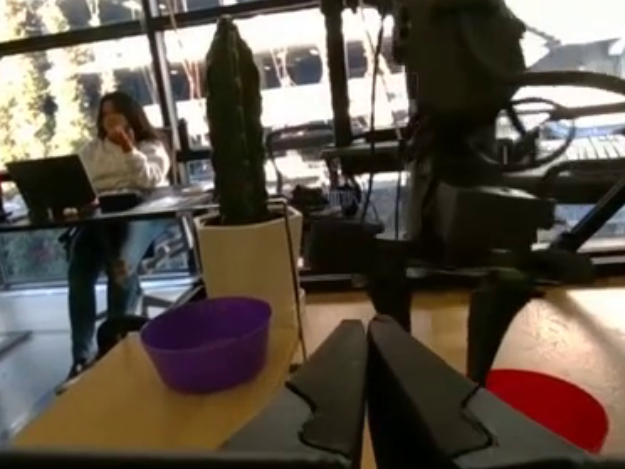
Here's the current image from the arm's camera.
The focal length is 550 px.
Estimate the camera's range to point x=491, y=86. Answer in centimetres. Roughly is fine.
32
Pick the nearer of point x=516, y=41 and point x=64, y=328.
point x=516, y=41
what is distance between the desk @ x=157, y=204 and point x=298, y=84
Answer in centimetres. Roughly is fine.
150
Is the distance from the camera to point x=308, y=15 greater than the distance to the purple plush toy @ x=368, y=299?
No purple plush toy in this image
